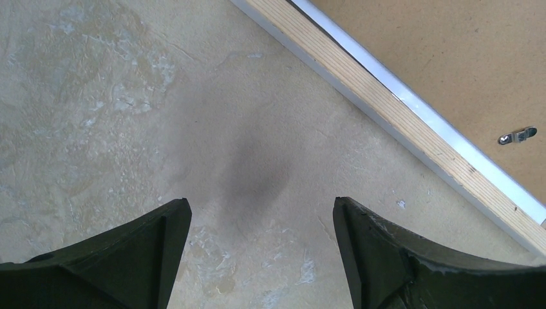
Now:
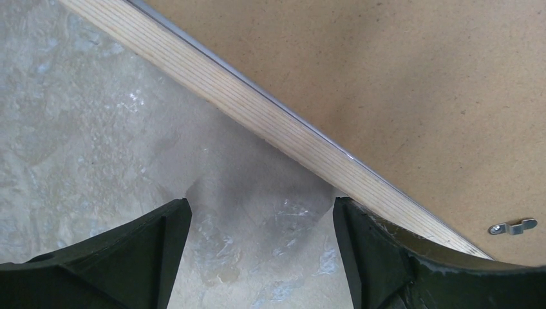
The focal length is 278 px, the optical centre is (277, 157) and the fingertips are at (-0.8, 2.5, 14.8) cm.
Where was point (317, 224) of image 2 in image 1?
[297, 239]
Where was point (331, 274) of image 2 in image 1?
[310, 283]
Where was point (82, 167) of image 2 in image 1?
[111, 196]
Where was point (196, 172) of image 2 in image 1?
[201, 199]
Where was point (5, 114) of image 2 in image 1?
[56, 156]
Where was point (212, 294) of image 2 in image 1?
[211, 304]
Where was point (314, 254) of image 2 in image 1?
[296, 265]
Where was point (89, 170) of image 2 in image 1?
[116, 199]
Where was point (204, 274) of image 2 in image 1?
[205, 286]
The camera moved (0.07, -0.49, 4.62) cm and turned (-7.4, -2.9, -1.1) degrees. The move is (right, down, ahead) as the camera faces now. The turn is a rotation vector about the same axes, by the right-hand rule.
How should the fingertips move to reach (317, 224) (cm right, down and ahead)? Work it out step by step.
Same point in image 1: (297, 239)
Lens distortion: small
With the camera's turn undone = (297, 239) rotated by (7.4, 2.9, 1.1) degrees = (309, 202)
Parallax in y = 202 - 224 = -22 px
Pixels from centre = 202 - 157 = 45 px
Depth = (focal length × move down - pixels from centre × move ahead) / parallax = (278 × (-0.49) - 45 × 4.62) / (-22) = (-136.22 - 207.9) / (-22) = -344.12 / (-22) = 15.6 cm
Right of the camera = (x - centre x) × depth / focal length = (317 - 277) × 15.6 / 278 = 2.2 cm
Down from the camera = (y - centre y) × depth / focal length = (224 - 157) × 15.6 / 278 = 3.8 cm
Offset = (right, down, depth) - fingertips = (2.2, 3.8, 15.6) - (-0.8, 2.5, 14.8) = (3.0, 1.3, 0.8) cm
Would closing now pinch that exact spot? maybe
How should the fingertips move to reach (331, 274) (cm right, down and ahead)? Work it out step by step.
Same point in image 1: (310, 283)
Lens distortion: small
With the camera's turn undone = (310, 283) rotated by (7.4, 2.9, 1.1) degrees = (320, 243)
Parallax in y = 243 - 274 = -31 px
Pixels from centre = 243 - 157 = 86 px
Depth = (focal length × move down - pixels from centre × move ahead) / parallax = (278 × (-0.49) - 86 × 4.62) / (-31) = (-136.22 - 397.32) / (-31) = -533.54 / (-31) = 17.2 cm
Right of the camera = (x - centre x) × depth / focal length = (331 - 277) × 17.2 / 278 = 3.3 cm
Down from the camera = (y - centre y) × depth / focal length = (274 - 157) × 17.2 / 278 = 7.2 cm
Offset = (right, down, depth) - fingertips = (3.3, 7.2, 17.2) - (-0.8, 2.5, 14.8) = (4.1, 4.7, 2.4) cm
Would closing now pinch that exact spot? no
